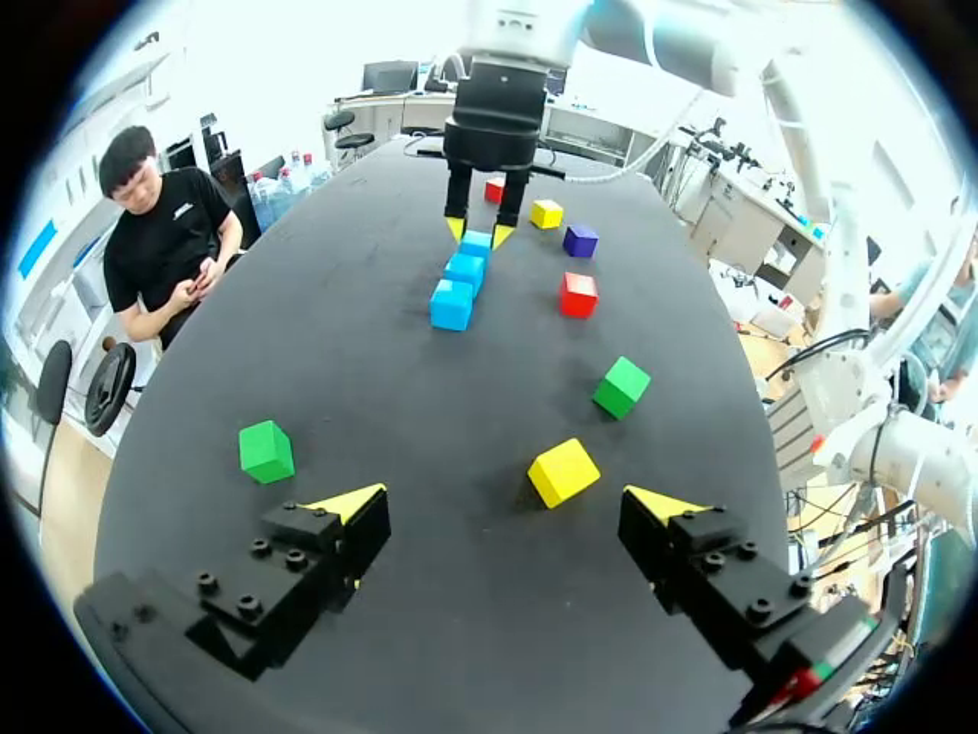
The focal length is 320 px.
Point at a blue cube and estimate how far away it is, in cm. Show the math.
Pixel: (453, 297)
Endpoints: (447, 327), (455, 282)
Size in the image = √((455 - 447)² + (327 - 282)²) = 46 px
Real size ≈ 4.0 cm
Distance = focal length × real size / size in the image = 320 × 4.0 / 46 = 27.8 cm
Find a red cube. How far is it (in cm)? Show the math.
Pixel: (578, 289)
Endpoints: (559, 292), (597, 299)
Size in the image = √((597 - 559)² + (299 - 292)²) = 39 px
Real size ≈ 3.6 cm
Distance = focal length × real size / size in the image = 320 × 3.6 / 39 = 29.5 cm
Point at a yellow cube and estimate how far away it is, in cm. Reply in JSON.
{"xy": [561, 470], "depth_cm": 18.3}
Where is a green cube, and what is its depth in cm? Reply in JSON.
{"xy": [263, 444], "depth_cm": 16.3}
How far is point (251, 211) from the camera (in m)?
1.296
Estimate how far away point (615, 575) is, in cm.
17.1
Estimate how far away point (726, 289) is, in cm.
152.6
